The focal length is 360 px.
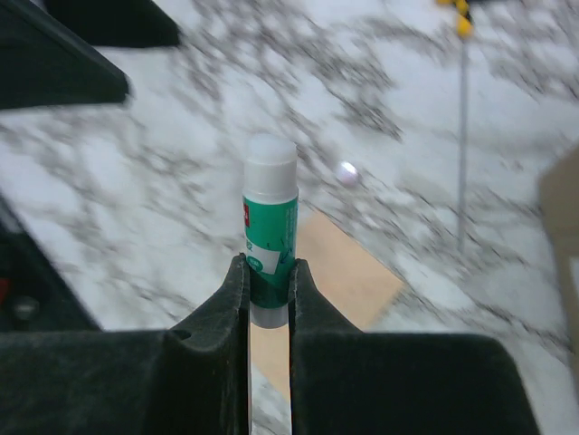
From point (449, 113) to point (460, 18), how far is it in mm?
90

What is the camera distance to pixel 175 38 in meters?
0.21

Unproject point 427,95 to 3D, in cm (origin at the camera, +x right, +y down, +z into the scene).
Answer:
(13.0, -12.0, 34.0)

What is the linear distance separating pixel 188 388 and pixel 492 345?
3.9 centimetres

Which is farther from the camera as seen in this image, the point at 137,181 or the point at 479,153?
the point at 137,181

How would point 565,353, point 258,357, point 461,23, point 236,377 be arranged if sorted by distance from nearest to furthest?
point 236,377 → point 258,357 → point 565,353 → point 461,23

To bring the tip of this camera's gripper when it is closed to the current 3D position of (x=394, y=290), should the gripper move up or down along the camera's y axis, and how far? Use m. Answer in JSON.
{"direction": "down", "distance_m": 0.045}

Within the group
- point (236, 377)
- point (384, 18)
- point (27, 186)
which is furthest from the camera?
point (27, 186)

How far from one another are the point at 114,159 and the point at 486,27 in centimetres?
43.6

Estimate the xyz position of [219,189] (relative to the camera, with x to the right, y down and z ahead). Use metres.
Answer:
(-0.081, -0.033, 0.394)

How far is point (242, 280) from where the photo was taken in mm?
117

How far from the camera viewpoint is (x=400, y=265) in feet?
1.08

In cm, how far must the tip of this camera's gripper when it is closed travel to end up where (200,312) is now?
6.2

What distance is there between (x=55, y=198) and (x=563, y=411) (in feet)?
1.94

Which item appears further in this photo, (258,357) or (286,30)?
(286,30)

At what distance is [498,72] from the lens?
324 mm

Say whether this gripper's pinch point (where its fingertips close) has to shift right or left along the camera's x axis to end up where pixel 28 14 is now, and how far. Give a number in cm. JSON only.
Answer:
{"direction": "left", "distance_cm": 8.3}

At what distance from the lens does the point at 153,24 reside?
8.01 inches

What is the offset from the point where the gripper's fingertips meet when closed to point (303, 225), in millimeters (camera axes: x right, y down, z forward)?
(17, -14, 212)

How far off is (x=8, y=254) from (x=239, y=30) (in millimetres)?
417

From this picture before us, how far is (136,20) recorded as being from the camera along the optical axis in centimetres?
20.2

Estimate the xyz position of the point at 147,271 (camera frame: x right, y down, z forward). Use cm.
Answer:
(-16.8, 6.0, 41.0)

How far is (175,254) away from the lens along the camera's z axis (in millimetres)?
402

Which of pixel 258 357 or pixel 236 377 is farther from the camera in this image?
pixel 258 357

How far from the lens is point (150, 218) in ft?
1.37

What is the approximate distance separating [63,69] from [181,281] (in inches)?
11.70

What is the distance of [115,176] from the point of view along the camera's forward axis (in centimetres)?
44.0
